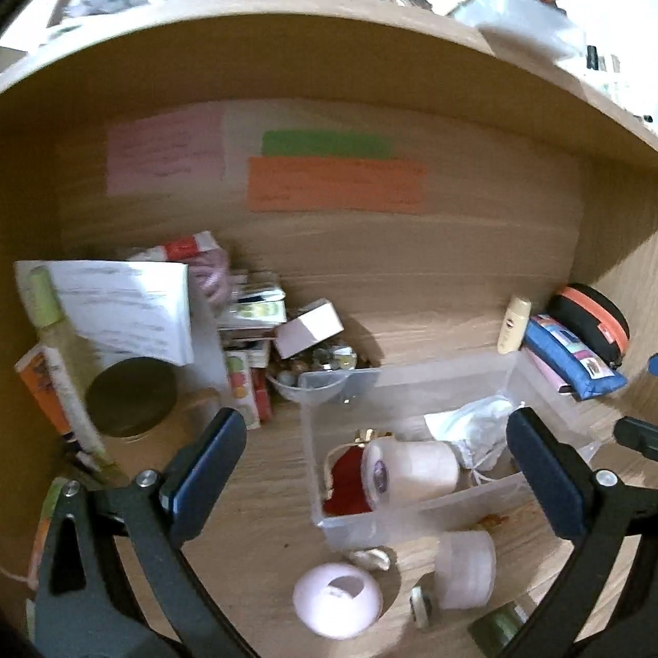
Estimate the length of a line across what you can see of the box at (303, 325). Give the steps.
Actual size ≈ 3.5 cm
Edge pixels: (298, 315), (313, 345)
Size in pixels = √((313 - 298)² + (345 - 315)²) = 34 px
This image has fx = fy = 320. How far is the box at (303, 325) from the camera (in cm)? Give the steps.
Distance = focal length · actual size / size in pixels = 320 · 3.5 / 34 = 32.9 cm
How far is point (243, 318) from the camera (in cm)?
26.3
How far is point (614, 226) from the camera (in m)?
0.39
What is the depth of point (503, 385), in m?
0.38
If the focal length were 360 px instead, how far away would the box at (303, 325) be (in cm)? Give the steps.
Distance = focal length · actual size / size in pixels = 360 · 3.5 / 34 = 37.1 cm
